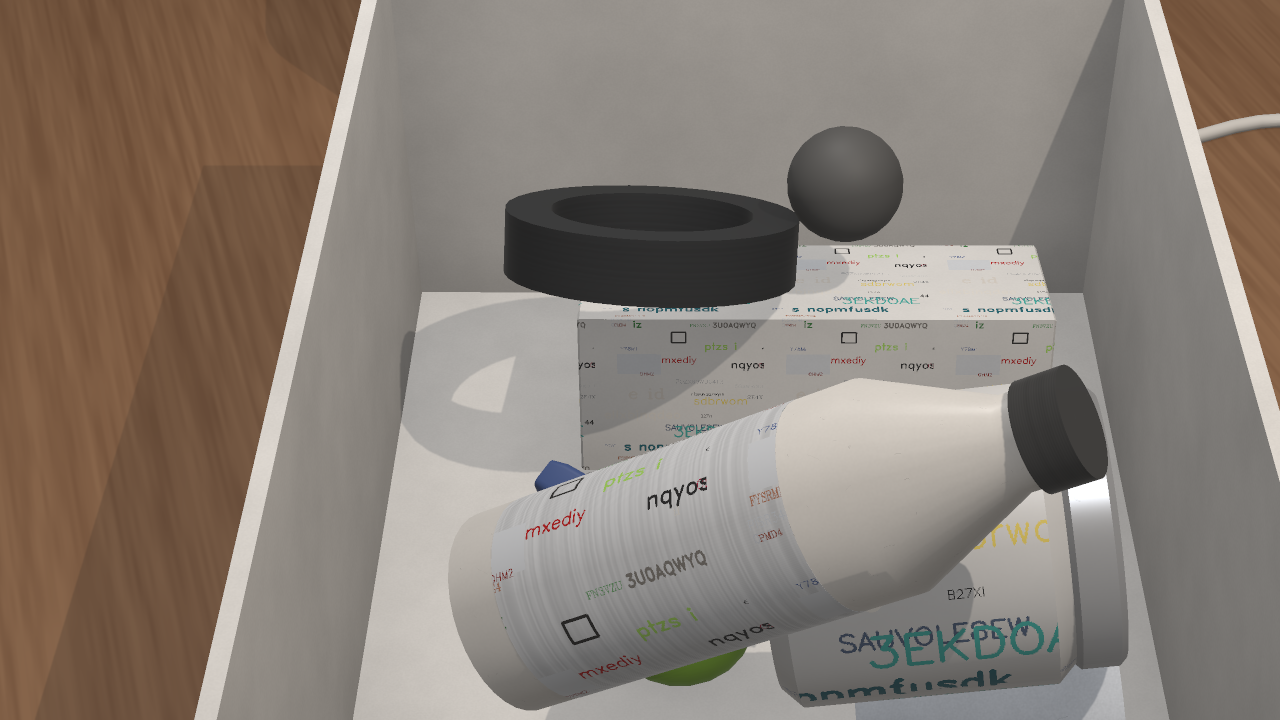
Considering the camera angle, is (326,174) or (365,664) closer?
(326,174)

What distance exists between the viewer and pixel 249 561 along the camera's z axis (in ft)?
1.997

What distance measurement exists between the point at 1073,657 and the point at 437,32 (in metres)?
0.387

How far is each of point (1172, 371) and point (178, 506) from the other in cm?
38.6

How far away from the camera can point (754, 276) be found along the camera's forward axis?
78.6 centimetres

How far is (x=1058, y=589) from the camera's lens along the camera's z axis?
2.012 feet

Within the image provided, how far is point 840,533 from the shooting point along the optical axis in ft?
1.804

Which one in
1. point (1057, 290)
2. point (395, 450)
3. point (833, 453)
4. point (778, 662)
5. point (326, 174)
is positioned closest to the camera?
point (833, 453)

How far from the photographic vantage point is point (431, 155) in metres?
0.918

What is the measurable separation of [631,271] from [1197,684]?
237mm

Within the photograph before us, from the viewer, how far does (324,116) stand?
1.077m

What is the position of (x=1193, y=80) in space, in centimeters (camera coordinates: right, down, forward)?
(27.3, -13.8, 108.7)

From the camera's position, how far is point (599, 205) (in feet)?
2.798

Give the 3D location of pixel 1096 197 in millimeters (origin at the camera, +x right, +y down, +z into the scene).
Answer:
(192, -68, 923)

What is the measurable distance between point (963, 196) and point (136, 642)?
382mm

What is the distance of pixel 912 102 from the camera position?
0.895 metres

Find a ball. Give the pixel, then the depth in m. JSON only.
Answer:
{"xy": [845, 184], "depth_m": 0.793}

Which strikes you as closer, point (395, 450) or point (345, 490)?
point (345, 490)
